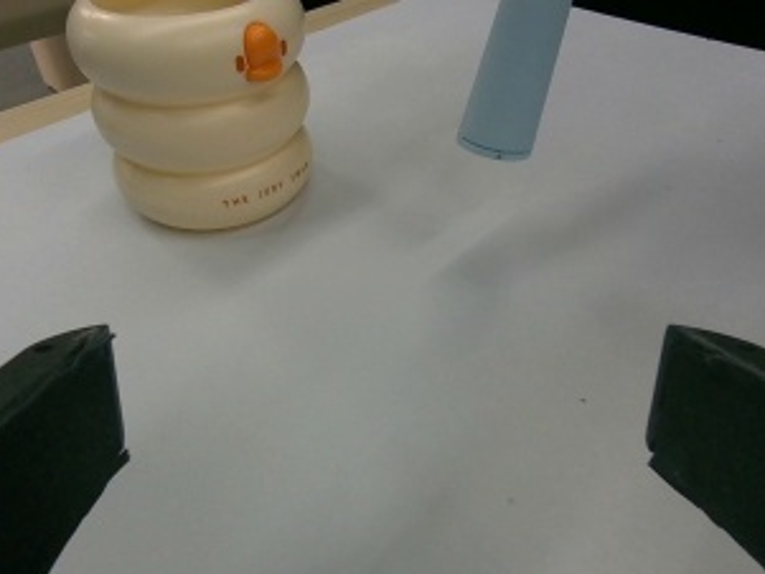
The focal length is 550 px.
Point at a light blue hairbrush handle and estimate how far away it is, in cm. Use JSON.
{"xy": [499, 125], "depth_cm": 21.6}
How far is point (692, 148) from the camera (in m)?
0.329
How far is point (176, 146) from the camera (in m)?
0.238
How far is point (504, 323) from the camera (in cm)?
23.4
